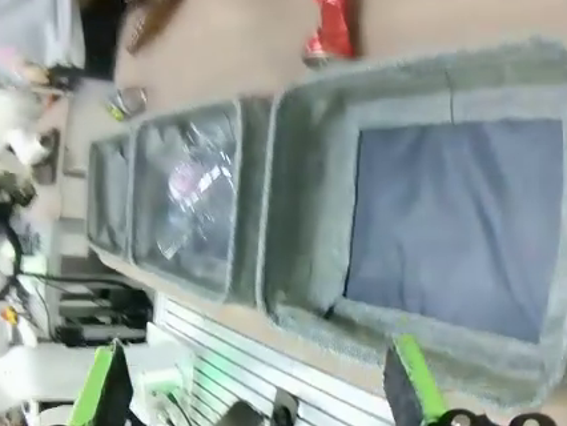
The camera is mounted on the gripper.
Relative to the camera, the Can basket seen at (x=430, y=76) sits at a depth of 34.7 cm.
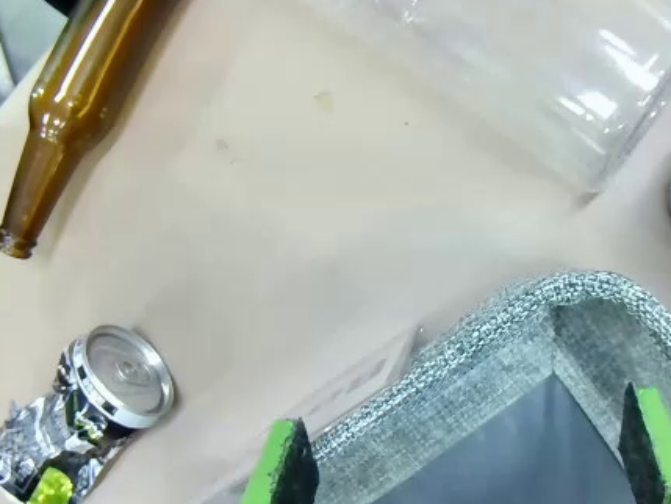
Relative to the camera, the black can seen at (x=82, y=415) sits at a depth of 24.0 cm.
